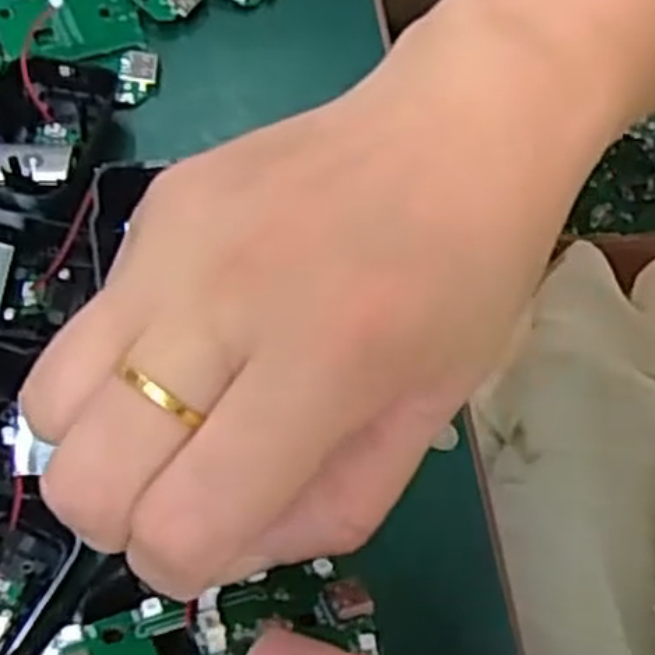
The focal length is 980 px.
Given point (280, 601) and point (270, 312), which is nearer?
point (270, 312)

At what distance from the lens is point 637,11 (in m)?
0.217

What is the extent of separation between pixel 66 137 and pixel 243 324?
0.755 ft

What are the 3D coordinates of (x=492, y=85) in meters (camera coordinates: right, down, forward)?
(0.033, -0.049, 0.195)

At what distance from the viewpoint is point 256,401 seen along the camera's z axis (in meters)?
0.157

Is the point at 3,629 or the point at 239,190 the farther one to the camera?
the point at 3,629

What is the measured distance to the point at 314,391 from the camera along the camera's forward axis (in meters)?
0.158

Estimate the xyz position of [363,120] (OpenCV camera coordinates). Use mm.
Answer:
(7, -41, 193)

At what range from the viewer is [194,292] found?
164 mm

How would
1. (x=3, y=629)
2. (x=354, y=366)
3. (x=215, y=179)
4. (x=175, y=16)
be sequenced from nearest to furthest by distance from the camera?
(x=354, y=366)
(x=215, y=179)
(x=3, y=629)
(x=175, y=16)

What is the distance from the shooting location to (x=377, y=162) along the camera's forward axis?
0.182 metres

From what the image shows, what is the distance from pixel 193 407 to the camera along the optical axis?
0.162 metres

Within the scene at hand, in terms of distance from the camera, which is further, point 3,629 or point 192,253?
point 3,629

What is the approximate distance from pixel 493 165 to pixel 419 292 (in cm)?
3.5

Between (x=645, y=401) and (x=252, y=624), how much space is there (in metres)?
0.189

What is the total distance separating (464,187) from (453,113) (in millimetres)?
20

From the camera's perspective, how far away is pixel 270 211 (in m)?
0.169

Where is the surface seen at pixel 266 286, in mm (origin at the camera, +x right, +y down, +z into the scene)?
(-10, -7, 161)

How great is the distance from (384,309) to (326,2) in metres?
0.271

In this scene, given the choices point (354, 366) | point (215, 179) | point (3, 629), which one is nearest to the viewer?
point (354, 366)

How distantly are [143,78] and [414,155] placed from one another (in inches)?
8.99

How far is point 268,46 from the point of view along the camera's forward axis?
39.5 centimetres

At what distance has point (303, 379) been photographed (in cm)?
15.8
